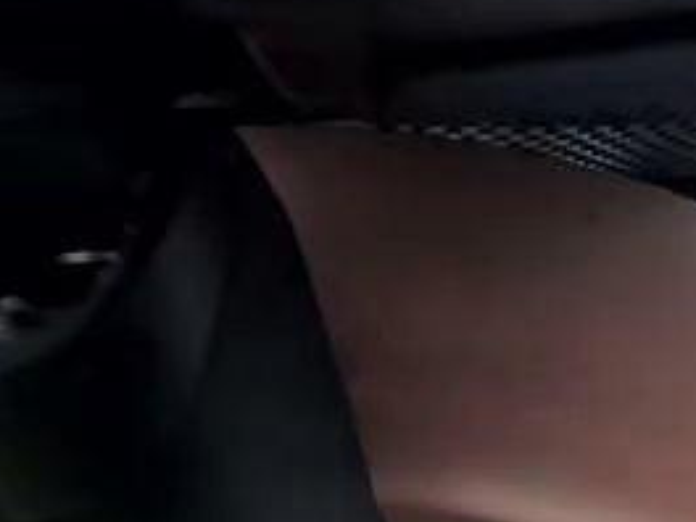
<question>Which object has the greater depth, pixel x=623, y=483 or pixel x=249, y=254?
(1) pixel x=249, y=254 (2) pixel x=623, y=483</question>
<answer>(2) pixel x=623, y=483</answer>
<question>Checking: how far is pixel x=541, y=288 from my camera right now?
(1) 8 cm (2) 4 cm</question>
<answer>(1) 8 cm</answer>
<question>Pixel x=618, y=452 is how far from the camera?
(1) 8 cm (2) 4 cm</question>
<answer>(1) 8 cm</answer>
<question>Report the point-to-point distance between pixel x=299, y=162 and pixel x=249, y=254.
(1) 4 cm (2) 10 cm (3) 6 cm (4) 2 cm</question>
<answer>(4) 2 cm</answer>
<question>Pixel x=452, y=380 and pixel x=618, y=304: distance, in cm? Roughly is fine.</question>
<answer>2 cm</answer>
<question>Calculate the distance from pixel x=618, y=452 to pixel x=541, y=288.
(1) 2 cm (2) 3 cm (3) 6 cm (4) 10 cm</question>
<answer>(1) 2 cm</answer>
